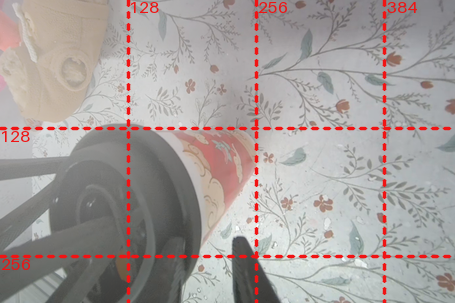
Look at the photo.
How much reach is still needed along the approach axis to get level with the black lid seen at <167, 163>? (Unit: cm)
2 cm

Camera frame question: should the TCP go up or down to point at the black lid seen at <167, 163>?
Up

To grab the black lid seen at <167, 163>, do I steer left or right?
Left

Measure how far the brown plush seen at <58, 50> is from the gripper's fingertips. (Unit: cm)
31 cm

